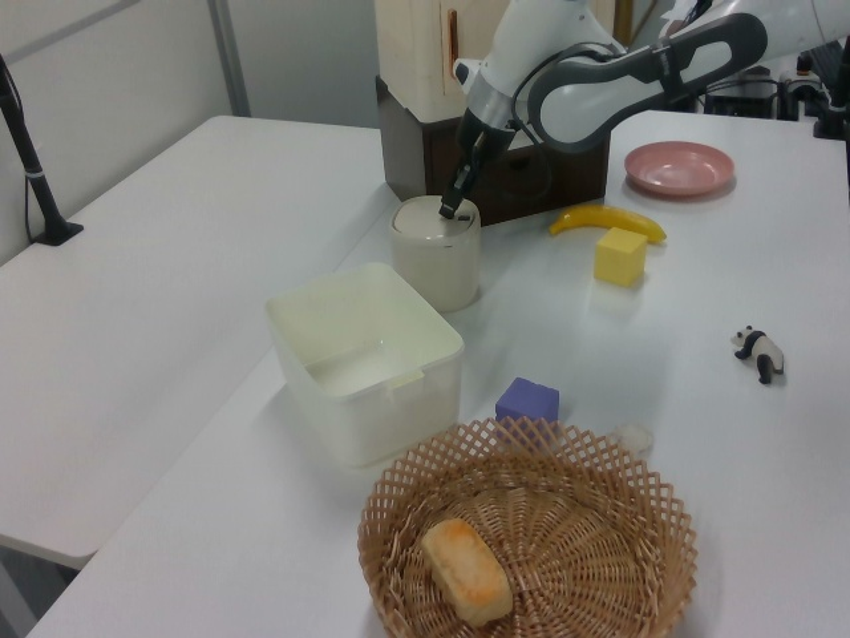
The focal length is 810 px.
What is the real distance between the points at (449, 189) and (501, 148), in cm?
8.8
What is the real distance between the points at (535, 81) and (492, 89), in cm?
5.5
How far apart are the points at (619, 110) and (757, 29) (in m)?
0.156
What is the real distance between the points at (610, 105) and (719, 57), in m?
0.119
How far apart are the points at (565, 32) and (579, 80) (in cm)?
9.8
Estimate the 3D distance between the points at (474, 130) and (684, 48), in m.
0.299
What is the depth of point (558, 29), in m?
0.946
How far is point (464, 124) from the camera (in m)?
1.072
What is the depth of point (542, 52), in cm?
96.3
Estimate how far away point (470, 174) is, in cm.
109.4
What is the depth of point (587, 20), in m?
0.949
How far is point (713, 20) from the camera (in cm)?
83.7
